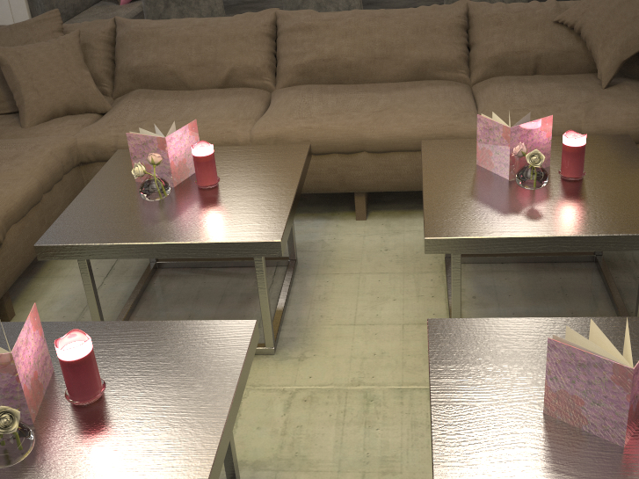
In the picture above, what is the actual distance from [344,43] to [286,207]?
1.16m

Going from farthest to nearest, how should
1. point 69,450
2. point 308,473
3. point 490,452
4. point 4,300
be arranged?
point 4,300, point 308,473, point 69,450, point 490,452

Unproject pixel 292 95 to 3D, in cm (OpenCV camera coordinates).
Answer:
(-11, -57, 304)

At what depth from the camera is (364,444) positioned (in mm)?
1907

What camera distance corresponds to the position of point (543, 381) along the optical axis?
1.43 meters

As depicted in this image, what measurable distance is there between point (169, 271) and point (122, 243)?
27.0 inches

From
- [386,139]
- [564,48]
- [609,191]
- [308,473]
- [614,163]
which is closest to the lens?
[308,473]

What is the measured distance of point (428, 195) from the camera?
7.02 ft

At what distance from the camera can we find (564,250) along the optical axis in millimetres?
1906

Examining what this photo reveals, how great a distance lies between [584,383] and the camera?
1.27 m

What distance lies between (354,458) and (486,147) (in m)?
0.95

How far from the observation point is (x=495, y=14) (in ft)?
9.86

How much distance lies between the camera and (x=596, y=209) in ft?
6.54

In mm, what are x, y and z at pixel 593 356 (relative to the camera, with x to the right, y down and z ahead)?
(436, 185, 1233)

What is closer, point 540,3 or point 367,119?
point 367,119

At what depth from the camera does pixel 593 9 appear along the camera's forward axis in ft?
9.26

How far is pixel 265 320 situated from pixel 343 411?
0.35 m

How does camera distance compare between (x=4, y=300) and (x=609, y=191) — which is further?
(x=4, y=300)

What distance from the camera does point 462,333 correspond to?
1573 millimetres

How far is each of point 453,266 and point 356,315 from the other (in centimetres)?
45

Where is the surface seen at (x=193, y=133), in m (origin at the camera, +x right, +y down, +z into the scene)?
(-0.38, -0.32, 2.37)

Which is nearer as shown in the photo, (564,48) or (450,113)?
(450,113)

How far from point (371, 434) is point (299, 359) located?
0.37 m
